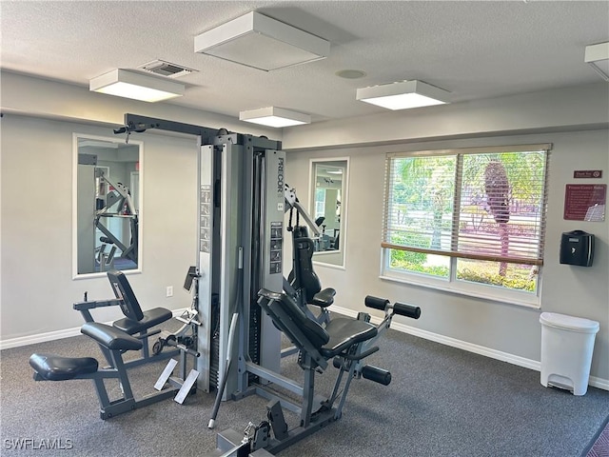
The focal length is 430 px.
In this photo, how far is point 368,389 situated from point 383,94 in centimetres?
236

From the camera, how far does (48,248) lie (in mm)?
4109

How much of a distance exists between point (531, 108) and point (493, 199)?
922 mm

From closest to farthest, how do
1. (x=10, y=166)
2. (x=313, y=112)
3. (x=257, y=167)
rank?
(x=257, y=167) → (x=10, y=166) → (x=313, y=112)

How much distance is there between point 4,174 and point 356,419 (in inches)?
143

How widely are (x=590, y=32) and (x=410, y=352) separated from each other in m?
3.00

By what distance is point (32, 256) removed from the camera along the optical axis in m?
4.02

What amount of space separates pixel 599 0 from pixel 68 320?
4.79 meters

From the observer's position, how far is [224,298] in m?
3.05

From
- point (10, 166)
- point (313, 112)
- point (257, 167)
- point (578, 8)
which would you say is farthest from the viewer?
point (313, 112)

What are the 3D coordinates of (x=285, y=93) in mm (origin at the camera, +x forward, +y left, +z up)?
(3932, 171, 1244)

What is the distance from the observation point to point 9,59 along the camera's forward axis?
310 cm

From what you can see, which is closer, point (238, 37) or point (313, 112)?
point (238, 37)

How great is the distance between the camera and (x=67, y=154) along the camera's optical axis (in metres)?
4.16

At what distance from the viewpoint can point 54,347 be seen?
3980 millimetres

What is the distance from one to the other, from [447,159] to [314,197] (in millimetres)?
1990

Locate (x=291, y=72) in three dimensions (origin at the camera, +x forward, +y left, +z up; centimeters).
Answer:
(324, 10, 119)

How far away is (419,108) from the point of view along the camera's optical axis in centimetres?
426

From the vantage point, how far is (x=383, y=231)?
16.5 feet

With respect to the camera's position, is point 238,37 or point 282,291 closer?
point 238,37

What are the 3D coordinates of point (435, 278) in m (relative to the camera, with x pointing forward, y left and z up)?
(4.65, -1.43, -0.55)

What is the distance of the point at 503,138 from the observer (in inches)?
159
